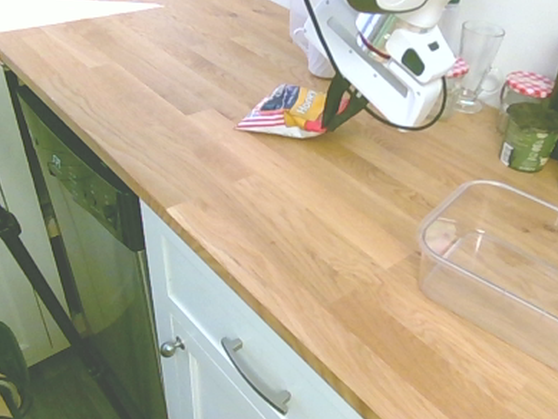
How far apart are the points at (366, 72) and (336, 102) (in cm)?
8.1
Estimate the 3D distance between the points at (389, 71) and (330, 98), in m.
0.110
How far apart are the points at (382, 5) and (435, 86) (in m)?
0.157
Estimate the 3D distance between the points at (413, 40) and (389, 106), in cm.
9.3
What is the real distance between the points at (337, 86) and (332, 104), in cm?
2.8
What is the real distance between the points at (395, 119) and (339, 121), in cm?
9.8
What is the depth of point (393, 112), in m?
0.700
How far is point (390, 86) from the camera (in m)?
0.688
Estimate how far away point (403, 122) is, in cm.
69.6
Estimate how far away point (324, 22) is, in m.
0.712
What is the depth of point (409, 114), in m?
0.682
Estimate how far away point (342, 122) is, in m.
0.770
